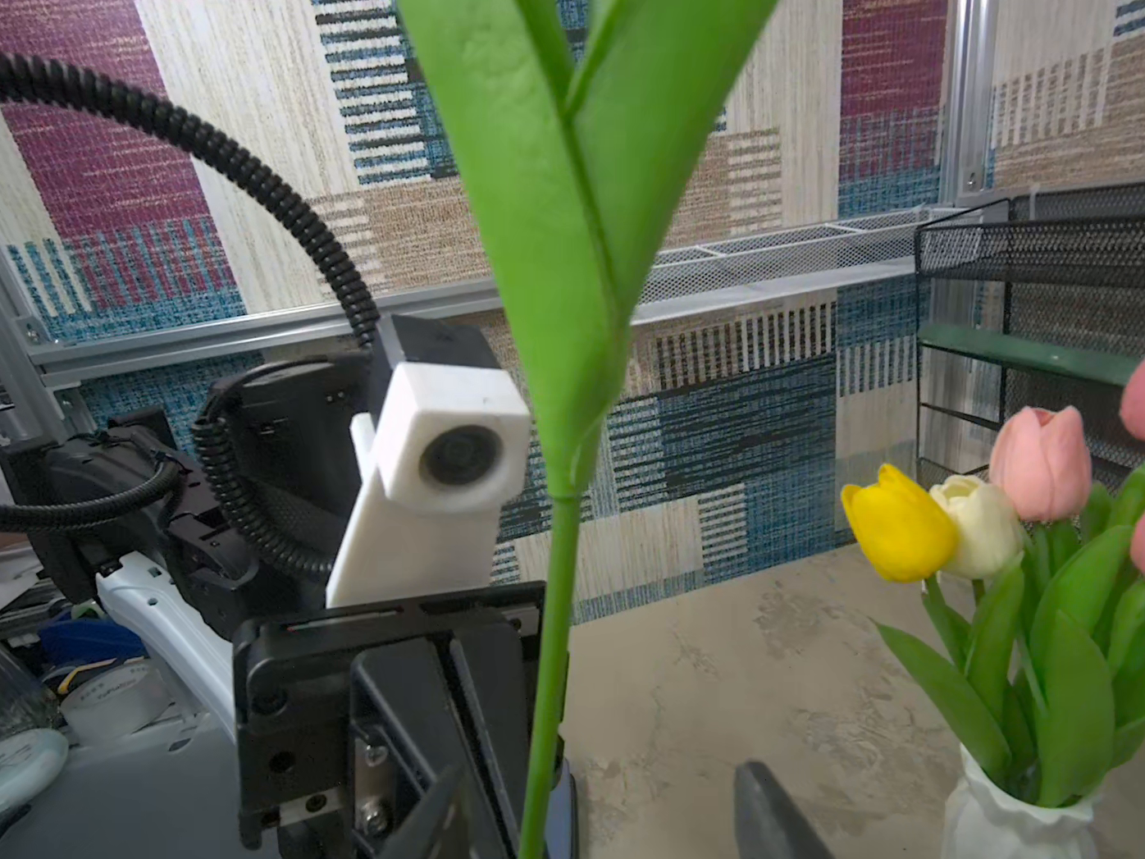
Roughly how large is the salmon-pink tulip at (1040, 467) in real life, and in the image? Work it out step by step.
True size ≈ 4.3 cm
Opposite edges: (1038, 408), (1042, 520)
Apparent size = √((1042 - 1038)² + (520 - 408)²) = 112 px
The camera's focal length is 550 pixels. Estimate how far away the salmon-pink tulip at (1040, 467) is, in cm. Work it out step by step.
Distance from the camera = focal length × true size / apparent size = 550 × 4.3 / 112 = 21.1 cm
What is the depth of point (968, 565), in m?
0.23
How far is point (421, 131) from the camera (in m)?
0.55
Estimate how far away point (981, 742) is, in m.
0.25
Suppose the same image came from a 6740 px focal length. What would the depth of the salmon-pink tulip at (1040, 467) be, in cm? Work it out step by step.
Distance from the camera = focal length × true size / apparent size = 6740 × 4.3 / 112 = 258.8 cm
